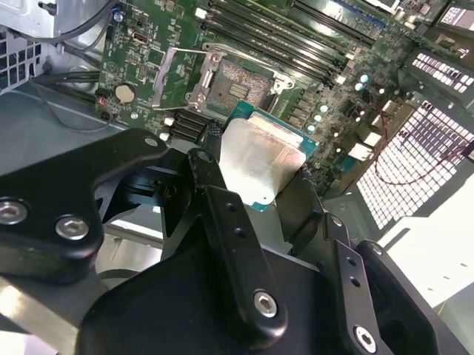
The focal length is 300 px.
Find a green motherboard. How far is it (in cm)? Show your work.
Location: (316, 63)
Edges: (98, 96), (402, 96)
Size in the image = 402 - 98 = 304 px
Physical size ~ 32.2 cm
Depth = focal length * physical size / size in the image = 300 * 32.2 / 304 = 31.8 cm
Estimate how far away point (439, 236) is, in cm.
44.3
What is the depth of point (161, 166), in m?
0.103
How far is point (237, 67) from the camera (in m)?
0.300
